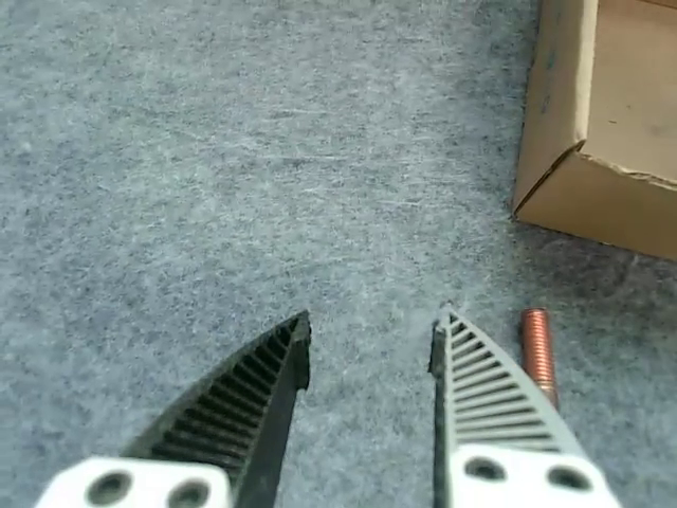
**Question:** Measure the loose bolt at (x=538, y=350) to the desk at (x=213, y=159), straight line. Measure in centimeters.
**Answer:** 14.8 centimetres

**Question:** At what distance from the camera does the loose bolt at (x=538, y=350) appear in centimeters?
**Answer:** 16.8 centimetres

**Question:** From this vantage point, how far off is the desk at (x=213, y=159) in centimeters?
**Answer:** 20.3 centimetres

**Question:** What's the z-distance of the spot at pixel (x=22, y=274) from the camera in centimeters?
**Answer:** 17.8 centimetres

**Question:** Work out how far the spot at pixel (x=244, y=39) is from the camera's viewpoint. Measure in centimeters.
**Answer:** 23.2 centimetres

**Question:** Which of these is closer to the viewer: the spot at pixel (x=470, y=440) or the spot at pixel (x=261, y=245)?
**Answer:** The spot at pixel (x=470, y=440)

